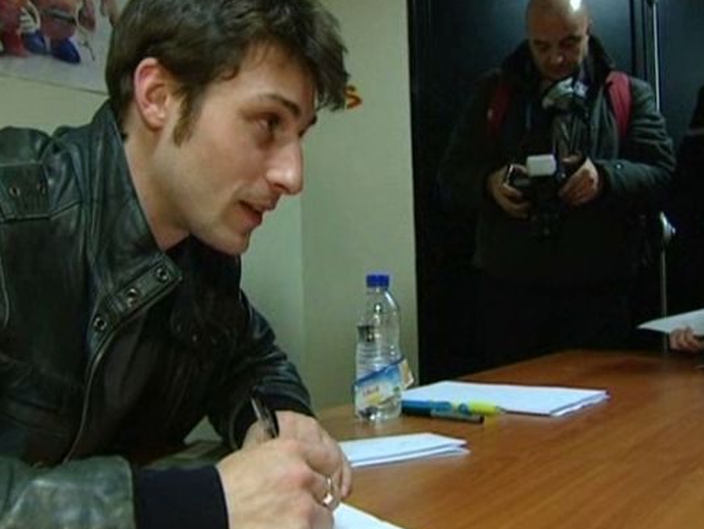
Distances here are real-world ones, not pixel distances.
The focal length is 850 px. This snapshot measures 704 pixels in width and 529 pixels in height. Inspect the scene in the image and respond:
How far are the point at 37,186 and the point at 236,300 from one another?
12.4 inches

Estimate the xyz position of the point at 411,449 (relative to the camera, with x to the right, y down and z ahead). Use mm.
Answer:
(71, 218, 1002)

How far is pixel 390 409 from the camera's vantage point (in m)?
1.24

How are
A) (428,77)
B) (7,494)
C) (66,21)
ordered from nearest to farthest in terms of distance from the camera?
1. (7,494)
2. (66,21)
3. (428,77)

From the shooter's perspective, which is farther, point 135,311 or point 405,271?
point 405,271

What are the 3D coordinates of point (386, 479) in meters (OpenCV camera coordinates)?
(0.04, 0.23, 0.90)

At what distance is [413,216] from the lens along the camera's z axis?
107 inches

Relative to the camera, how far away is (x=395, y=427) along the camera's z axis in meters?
1.18

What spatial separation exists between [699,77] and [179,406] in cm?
201

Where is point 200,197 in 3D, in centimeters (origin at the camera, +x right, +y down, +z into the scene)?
(-16, -7, 89)

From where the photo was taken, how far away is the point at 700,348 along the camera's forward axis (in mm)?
1697

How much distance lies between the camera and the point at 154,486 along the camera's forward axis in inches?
24.5

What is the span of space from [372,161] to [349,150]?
0.09m

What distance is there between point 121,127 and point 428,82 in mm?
1891

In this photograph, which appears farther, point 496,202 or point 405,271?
point 405,271

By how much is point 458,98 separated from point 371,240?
533 millimetres

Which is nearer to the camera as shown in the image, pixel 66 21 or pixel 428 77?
pixel 66 21

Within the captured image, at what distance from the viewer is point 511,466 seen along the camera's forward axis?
37.0 inches

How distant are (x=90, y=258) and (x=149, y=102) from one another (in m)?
0.18

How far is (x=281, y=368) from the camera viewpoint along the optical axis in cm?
116

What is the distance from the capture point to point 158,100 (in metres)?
0.90

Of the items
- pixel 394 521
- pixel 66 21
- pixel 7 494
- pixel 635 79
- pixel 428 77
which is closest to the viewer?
pixel 7 494

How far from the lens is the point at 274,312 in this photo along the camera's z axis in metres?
2.73
